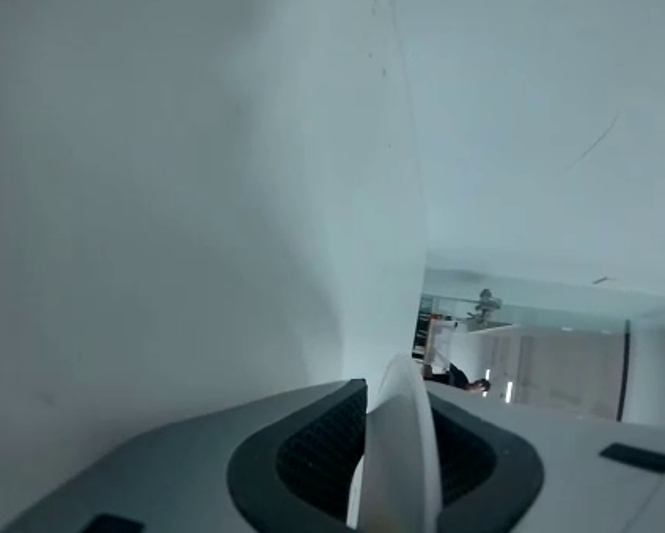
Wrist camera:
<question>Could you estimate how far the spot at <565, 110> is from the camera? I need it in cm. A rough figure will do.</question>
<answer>15 cm</answer>
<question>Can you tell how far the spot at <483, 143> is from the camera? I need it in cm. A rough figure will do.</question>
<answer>25 cm</answer>
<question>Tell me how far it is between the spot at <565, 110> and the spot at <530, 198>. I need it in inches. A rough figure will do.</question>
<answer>7 in</answer>
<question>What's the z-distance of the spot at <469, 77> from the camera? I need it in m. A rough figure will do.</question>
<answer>0.18 m</answer>
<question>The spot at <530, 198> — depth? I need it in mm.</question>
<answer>308 mm</answer>
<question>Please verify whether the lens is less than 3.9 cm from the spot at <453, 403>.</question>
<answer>No</answer>
